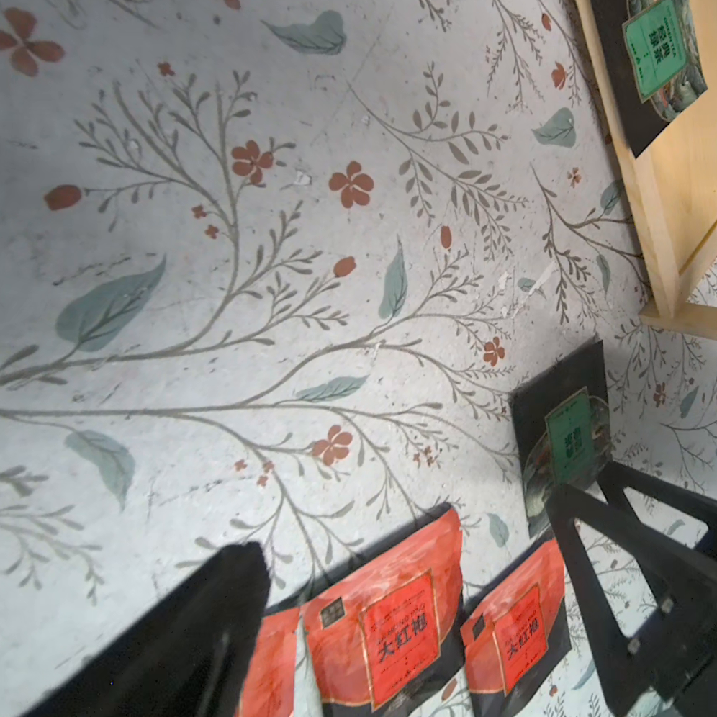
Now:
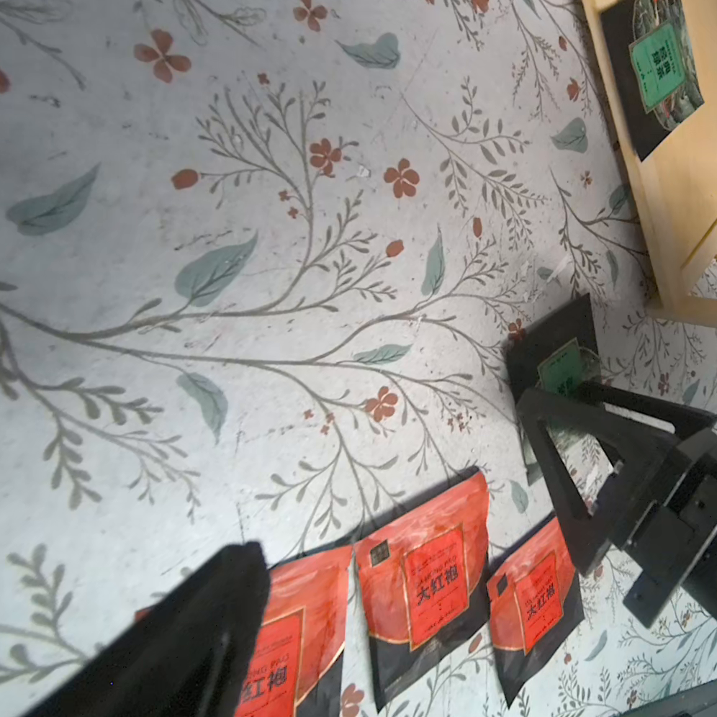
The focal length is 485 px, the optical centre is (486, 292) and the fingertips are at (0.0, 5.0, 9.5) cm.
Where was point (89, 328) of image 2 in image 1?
out of view
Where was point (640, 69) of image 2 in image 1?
[635, 52]
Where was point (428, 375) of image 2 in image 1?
[389, 408]
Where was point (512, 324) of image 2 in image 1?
[489, 343]
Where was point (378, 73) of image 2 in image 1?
[318, 60]
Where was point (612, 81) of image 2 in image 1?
[603, 66]
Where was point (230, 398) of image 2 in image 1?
[138, 456]
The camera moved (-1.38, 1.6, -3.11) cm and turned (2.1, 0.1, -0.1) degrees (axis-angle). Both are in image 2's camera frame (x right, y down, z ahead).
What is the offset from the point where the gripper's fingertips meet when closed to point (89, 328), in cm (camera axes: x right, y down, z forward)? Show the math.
In image 1: out of view, so can't triangulate
Depth by eye ≈ 15.1 cm
Right of the camera = (x − centre x) × depth ÷ focal length = (89 − 486) × 15.1 ÷ 485 = -12.4 cm
Down from the camera = (y − centre y) × depth ÷ focal length = (328 − 292) × 15.1 ÷ 485 = 1.1 cm
From the fingertips = (right, down, depth) − fingertips = (-12.4, 1.1, 15.1) − (0.0, 5.0, 9.5) = (-12.4, -3.9, 5.6) cm
Would the fingertips close on that exact spot? no
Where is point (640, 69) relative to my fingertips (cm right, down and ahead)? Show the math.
In image 1: (635, 52)
Lens distortion: small
With the camera's turn undone = (635, 52) rotated by (-2.1, -0.1, 0.1) degrees = (632, 74)
Parallax in x = 632 − 640 = -8 px, too small to triangulate
Depth by eye ≈ 28.1 cm
Right of the camera ≈ 8.9 cm
Down from the camera ≈ -12.1 cm
From the fingertips = (right, down, depth) − fingertips = (8.9, -12.1, 28.1) − (0.0, 5.0, 9.5) = (8.9, -17.1, 18.6) cm
Would the fingertips close on that exact spot? no
